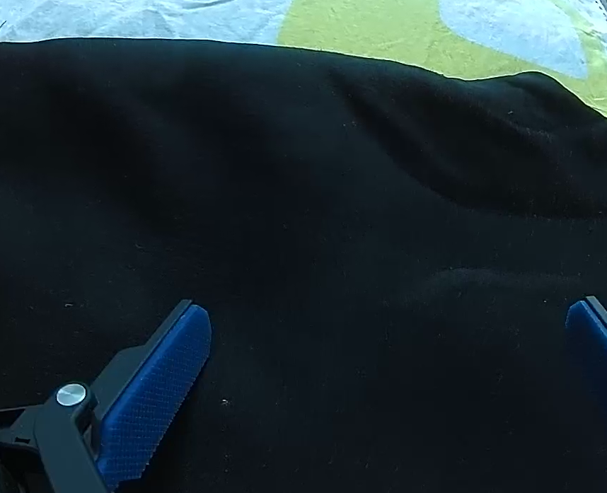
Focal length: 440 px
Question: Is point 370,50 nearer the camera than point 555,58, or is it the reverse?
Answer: point 370,50

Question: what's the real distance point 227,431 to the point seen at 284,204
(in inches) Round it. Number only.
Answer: 3

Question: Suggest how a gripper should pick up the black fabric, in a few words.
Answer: Pinch a raised fold and lift gently.

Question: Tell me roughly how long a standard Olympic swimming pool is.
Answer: A standard Olympic swimming pool is 50 metres long.

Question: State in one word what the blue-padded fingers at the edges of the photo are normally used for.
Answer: Gripping

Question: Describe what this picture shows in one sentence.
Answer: A gripper with blue-padded fingers is held over a large piece of black fabric, with a pale blue, white and yellow-green patterned cloth behind it.

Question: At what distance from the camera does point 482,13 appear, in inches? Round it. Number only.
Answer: 10

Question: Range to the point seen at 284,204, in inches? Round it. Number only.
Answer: 5

